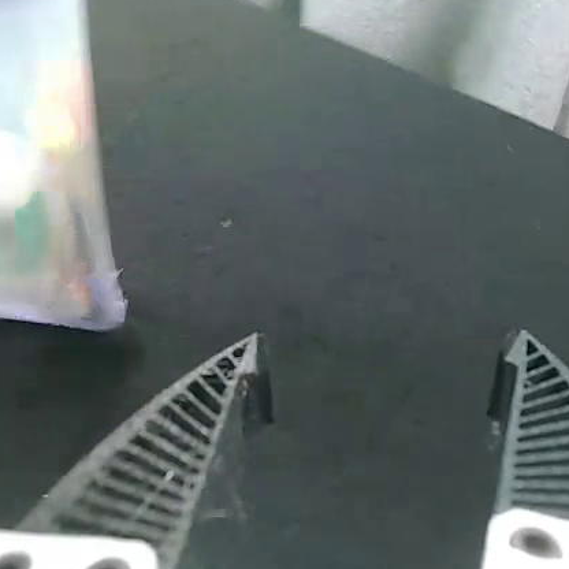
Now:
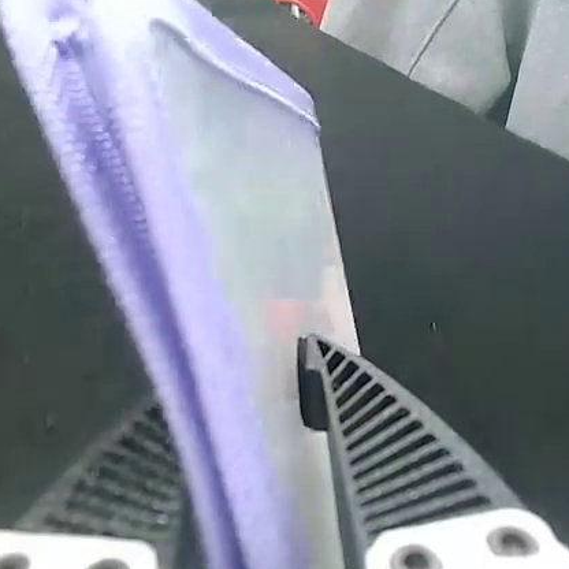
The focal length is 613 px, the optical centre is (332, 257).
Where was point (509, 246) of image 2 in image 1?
[299, 129]
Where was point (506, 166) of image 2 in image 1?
[293, 50]
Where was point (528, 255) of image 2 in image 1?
[317, 134]
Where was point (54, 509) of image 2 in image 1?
on the gripper
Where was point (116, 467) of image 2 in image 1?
on the gripper
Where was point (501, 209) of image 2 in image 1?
[290, 94]
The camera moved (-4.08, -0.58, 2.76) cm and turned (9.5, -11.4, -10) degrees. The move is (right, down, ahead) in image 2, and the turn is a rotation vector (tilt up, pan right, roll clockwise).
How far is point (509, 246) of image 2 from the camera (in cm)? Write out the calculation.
Match in image 1: (299, 129)
Lens distortion: small
Without the rotation = (299, 129) rotated by (-9.5, 11.4, 10) degrees = (435, 238)
Parallax in x = 435 - 509 = -74 px
Pixels from centre = 435 - 332 = 103 px
Depth = (focal length · move right - pixels from centre · move ahead) / parallax = (613 · (-4.08) - 103 · 2.76) / (-74) = (-2501.04 - 284.28) / (-74) = -2785.32 / (-74) = 37.6 cm
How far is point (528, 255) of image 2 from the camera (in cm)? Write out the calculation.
Match in image 1: (317, 134)
Lens distortion: small
Without the rotation = (317, 134) rotated by (-9.5, 11.4, 10) degrees = (452, 246)
Parallax in x = 452 - 528 = -76 px
Pixels from centre = 452 - 332 = 120 px
Depth = (focal length · move right - pixels from centre · move ahead) / parallax = (613 · (-4.08) - 120 · 2.76) / (-76) = (-2501.04 - 331.2) / (-76) = -2832.24 / (-76) = 37.3 cm
